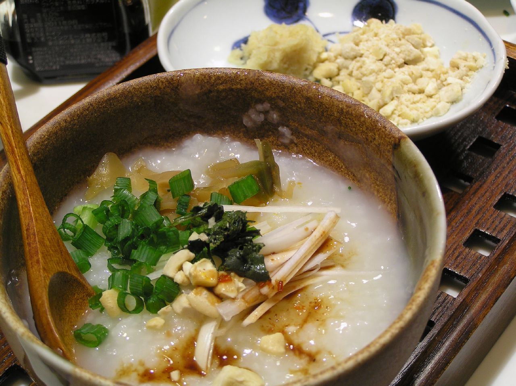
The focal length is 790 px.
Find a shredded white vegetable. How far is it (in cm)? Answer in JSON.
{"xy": [281, 209], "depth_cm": 25.6}
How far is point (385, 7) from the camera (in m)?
0.387
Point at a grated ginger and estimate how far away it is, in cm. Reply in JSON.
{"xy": [281, 50], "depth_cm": 34.6}
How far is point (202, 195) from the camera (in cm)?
26.2
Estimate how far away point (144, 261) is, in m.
0.241
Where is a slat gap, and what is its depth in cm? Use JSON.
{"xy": [481, 242], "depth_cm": 28.7}
